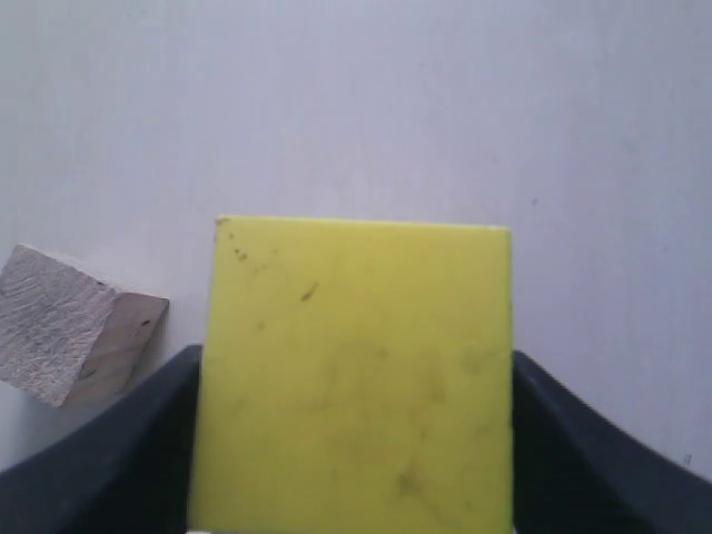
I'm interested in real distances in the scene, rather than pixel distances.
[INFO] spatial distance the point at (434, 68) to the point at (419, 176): 0.058 m
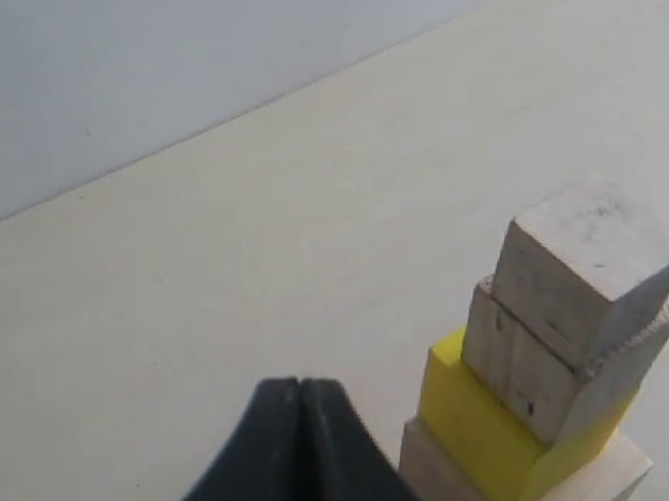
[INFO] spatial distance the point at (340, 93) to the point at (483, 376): 0.421 m
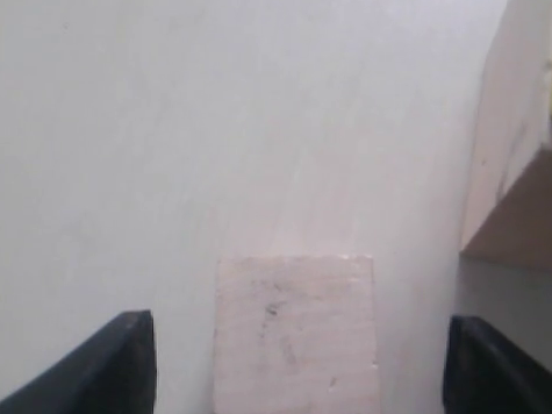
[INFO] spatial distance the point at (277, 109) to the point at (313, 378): 0.105 m
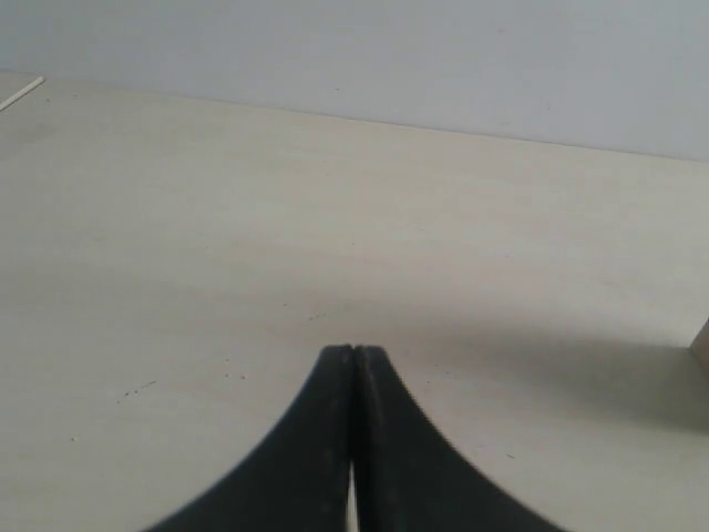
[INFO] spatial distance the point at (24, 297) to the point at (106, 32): 0.381 m
